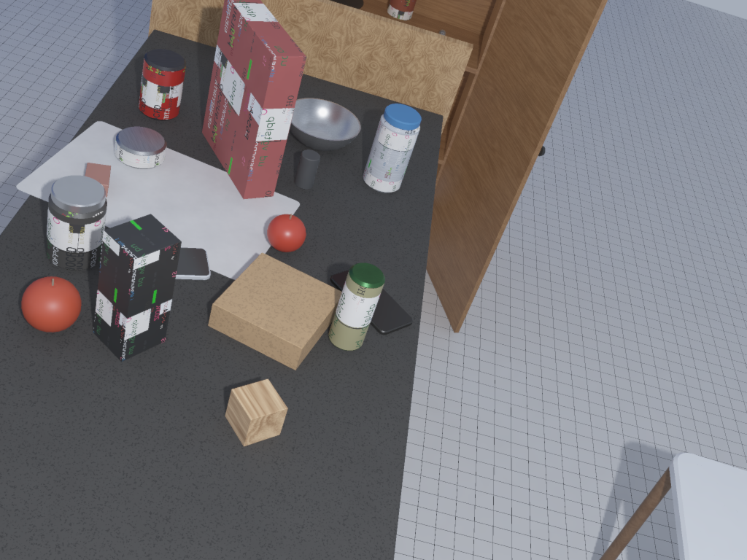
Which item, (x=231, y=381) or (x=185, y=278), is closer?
(x=231, y=381)

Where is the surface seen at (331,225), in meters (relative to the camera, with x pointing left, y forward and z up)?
(0.072, 1.577, 0.094)

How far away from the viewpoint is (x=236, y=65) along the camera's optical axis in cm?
151.7

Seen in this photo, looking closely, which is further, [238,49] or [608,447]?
[608,447]

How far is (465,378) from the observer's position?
2538mm

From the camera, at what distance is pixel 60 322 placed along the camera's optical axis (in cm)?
119.9

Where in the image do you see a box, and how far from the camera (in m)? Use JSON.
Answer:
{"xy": [252, 95], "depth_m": 1.482}

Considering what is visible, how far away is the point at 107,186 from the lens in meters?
1.46

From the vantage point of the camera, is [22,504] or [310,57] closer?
[22,504]

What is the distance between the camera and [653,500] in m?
1.92

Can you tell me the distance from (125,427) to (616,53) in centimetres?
406.0

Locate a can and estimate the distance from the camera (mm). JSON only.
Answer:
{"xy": [356, 306], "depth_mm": 1293}

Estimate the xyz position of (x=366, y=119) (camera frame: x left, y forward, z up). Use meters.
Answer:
(0.014, 1.886, 0.332)

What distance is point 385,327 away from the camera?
4.600 ft

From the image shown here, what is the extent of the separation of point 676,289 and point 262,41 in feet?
7.07

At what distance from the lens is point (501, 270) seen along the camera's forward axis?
2.97 m

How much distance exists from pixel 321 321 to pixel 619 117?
3.12 meters

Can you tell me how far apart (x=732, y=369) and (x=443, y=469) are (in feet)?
3.82

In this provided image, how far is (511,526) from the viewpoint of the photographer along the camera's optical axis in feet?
7.19
